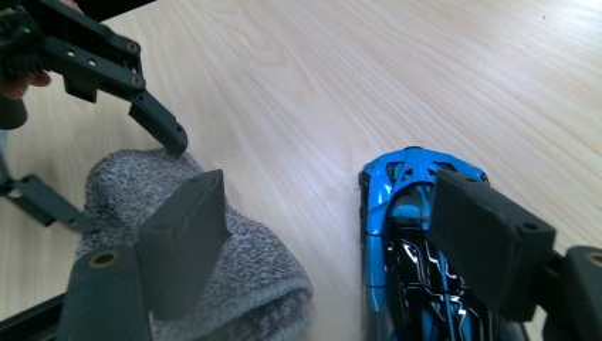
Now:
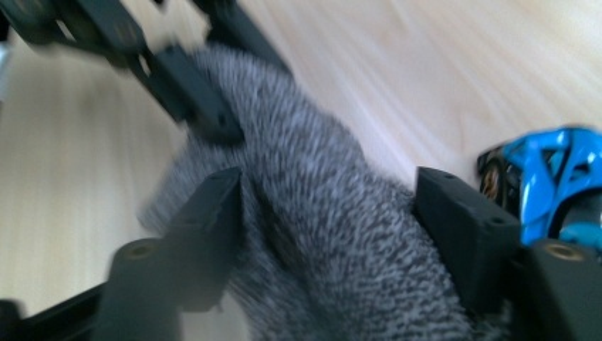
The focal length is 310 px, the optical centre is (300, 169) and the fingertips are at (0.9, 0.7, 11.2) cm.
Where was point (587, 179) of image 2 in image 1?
[410, 179]
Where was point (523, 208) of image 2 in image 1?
[371, 200]
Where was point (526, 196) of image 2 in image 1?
[373, 193]
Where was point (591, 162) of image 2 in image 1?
[414, 168]
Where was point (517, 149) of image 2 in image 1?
[372, 165]
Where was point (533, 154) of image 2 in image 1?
[381, 167]
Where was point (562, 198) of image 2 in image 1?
[395, 191]
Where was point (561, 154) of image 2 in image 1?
[401, 164]
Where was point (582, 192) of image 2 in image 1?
[406, 186]
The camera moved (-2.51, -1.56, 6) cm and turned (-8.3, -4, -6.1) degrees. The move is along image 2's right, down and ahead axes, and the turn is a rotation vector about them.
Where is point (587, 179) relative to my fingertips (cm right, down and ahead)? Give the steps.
Match in image 1: (410, 179)
Lens distortion: small
With the camera's turn undone = (410, 179) rotated by (8.3, 4, 6.1) degrees = (436, 147)
Parallax in x = 436 - 587 = -151 px
Pixels from centre = 436 - 300 = 136 px
Depth = (focal length * move right - pixels from centre * move ahead) / parallax = (310 * (-2.51) - 136 * 6) / (-151) = (-778.1 - 816) / (-151) = -1594.1 / (-151) = 10.6 cm
Right of the camera = (x - centre x) * depth / focal length = (587 - 300) * 10.6 / 310 = 9.8 cm
Down from the camera = (y - centre y) * depth / focal length = (179 - 169) * 10.6 / 310 = 0.3 cm
Offset = (right, down, depth) - fingertips = (9.8, 0.3, 10.6) - (0.9, 0.7, 11.2) = (8.9, -0.4, -0.6) cm
Would closing now pinch that exact spot? no
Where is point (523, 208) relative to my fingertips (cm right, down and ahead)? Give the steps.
Match in image 1: (371, 200)
Lens distortion: small
With the camera's turn undone = (371, 200) rotated by (8.3, 4, 6.1) degrees = (392, 164)
Parallax in x = 392 - 523 = -131 px
Pixels from centre = 392 - 300 = 92 px
Depth = (focal length * move right - pixels from centre * move ahead) / parallax = (310 * (-2.51) - 92 * 6) / (-131) = (-778.1 - 552) / (-131) = -1330.1 / (-131) = 10.2 cm
Right of the camera = (x - centre x) * depth / focal length = (523 - 300) * 10.2 / 310 = 7.3 cm
Down from the camera = (y - centre y) * depth / focal length = (208 - 169) * 10.2 / 310 = 1.3 cm
Offset = (right, down, depth) - fingertips = (7.3, 1.3, 10.2) - (0.9, 0.7, 11.2) = (6.4, 0.6, -1.0) cm
Would closing now pinch that exact spot? no
